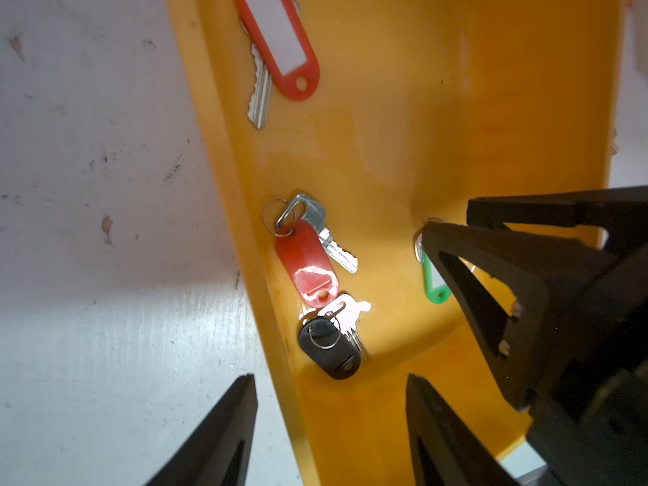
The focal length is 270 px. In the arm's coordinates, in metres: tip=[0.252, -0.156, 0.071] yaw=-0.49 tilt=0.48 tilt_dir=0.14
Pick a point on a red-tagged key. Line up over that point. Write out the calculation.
Red-tagged key: pixel (301, 254)
Where the gripper would land: (287, 318)
Offset right in the image ≈ 0.007 m
Offset up in the image ≈ 0.034 m
Image right, in the arm's axes = (cos(yaw), sin(yaw)) = (cos(-0.49), sin(-0.49)) = (0.882, -0.471)
Image up, in the arm's axes = (-sin(yaw), cos(yaw)) = (0.471, 0.882)
Move = offset right × image right + offset up × image up = 0.007 × (0.882, -0.471) + 0.034 × (0.471, 0.882) = (0.022, 0.027) m
Target = tip + move = (0.252, -0.156) + (0.022, 0.027) = (0.274, -0.129) m
Distance to move = √(0.022² + 0.027²) = 0.035 m
Lined up before moving (within 0.02 m)? 0.035 ≥ 0.02, so no
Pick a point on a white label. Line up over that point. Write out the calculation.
White label: pixel (285, 54)
Where the gripper would land: (287, 318)
Offset right in the image ≈ 0.002 m
Offset up in the image ≈ 0.120 m
Image right, in the arm's axes = (cos(yaw), sin(yaw)) = (cos(-0.49), sin(-0.49)) = (0.882, -0.471)
Image up, in the arm's axes = (-sin(yaw), cos(yaw)) = (0.471, 0.882)
Move = offset right × image right + offset up × image up = 0.002 × (0.882, -0.471) + 0.120 × (0.471, 0.882) = (0.058, 0.105) m
Target = tip + move = (0.252, -0.156) + (0.058, 0.105) = (0.310, -0.051) m
Distance to move = √(0.058² + 0.105²) = 0.120 m
Lined up before moving (within 0.02 m)? 0.120 ≥ 0.02, so no
